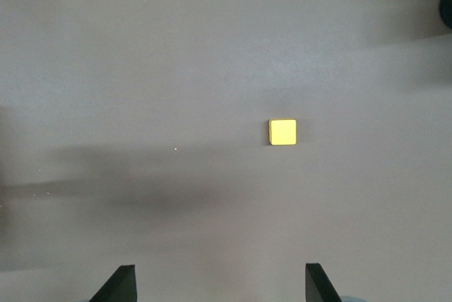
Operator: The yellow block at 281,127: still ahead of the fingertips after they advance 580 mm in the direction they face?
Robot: No
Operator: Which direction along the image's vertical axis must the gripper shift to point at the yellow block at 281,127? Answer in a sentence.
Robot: Judging by the wrist camera, the tool tip reaches alignment with the yellow block at 281,127 by moving up.
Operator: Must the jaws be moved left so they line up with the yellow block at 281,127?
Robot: No
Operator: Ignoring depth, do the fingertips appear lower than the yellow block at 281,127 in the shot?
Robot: Yes.
